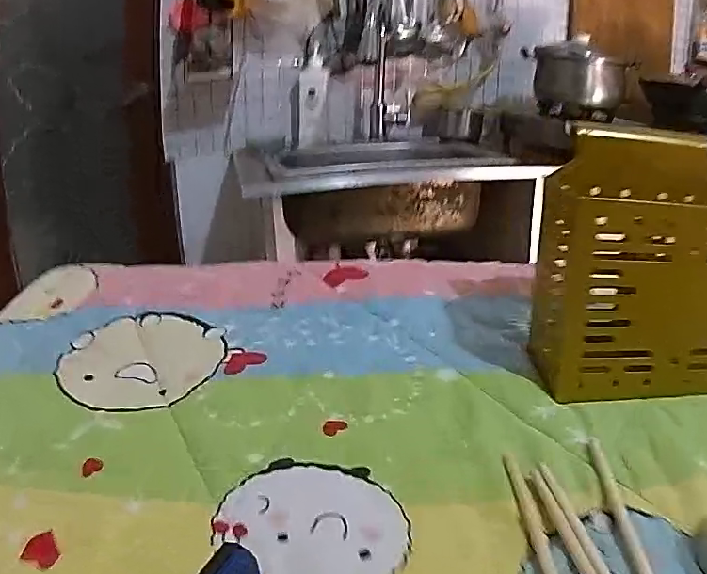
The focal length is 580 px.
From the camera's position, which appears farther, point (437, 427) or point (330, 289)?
point (330, 289)

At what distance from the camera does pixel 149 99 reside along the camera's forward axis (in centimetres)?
150.2

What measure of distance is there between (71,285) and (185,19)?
42.93 inches

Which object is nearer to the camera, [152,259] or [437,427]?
[437,427]

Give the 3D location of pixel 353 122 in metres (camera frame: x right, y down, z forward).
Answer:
(-0.015, -0.465, 1.614)

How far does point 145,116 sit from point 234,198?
1.187ft

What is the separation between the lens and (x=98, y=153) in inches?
59.95

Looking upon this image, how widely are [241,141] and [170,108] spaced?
229mm

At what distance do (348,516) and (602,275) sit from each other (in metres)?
0.193

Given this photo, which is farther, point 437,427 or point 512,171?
point 512,171

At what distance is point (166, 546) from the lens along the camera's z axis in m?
0.242

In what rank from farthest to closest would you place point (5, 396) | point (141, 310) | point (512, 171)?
1. point (512, 171)
2. point (141, 310)
3. point (5, 396)

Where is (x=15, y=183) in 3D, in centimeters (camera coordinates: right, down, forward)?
(-100.6, -33.5, 148.6)

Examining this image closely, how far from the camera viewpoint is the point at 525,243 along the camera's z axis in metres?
1.268

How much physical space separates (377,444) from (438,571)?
95mm

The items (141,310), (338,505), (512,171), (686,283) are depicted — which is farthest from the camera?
(512,171)

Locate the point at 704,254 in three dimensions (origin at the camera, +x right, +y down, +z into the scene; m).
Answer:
(0.204, -0.026, 0.300)

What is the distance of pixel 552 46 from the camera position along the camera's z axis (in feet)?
4.478

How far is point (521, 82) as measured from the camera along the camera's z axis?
5.471ft

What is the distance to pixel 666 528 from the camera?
0.731 ft

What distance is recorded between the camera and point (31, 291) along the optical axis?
553 millimetres

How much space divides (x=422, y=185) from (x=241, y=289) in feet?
2.519

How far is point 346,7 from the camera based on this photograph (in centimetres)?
147.4
